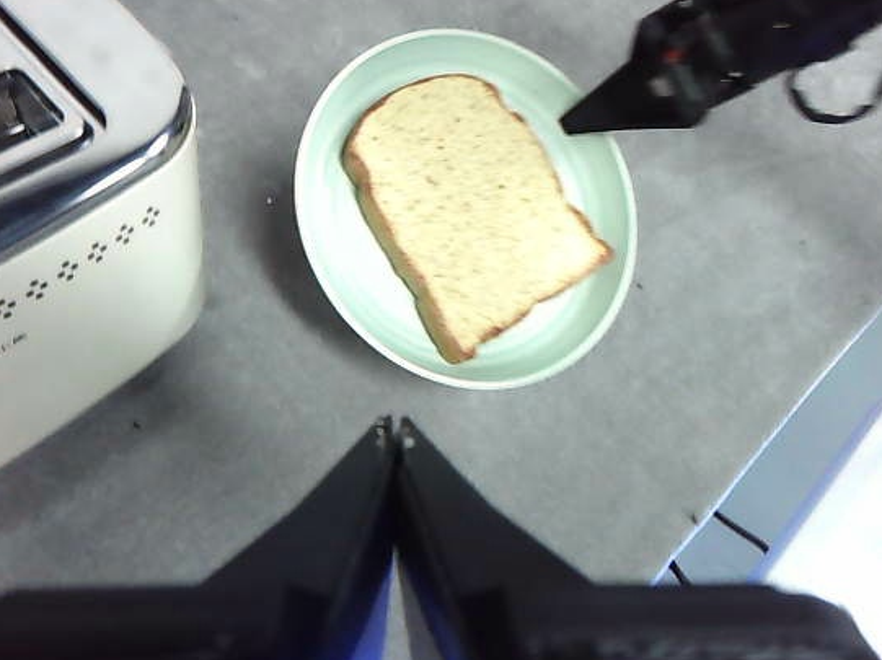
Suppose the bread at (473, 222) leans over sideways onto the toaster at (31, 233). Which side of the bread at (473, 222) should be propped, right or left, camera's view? Left.
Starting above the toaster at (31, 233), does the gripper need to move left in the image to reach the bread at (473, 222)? No.
